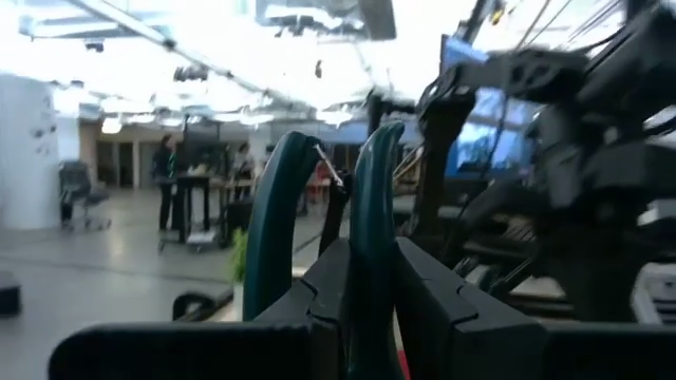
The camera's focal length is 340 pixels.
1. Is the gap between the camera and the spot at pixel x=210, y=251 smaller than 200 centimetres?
no
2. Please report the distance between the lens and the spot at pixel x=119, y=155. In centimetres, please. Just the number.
531.6
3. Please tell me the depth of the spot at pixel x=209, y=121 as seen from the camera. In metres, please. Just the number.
5.068
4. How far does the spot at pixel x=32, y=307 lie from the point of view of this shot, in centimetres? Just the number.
251.8
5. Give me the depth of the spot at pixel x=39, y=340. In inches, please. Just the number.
82.8
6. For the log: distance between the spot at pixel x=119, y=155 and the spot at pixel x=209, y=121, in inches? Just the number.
63.1
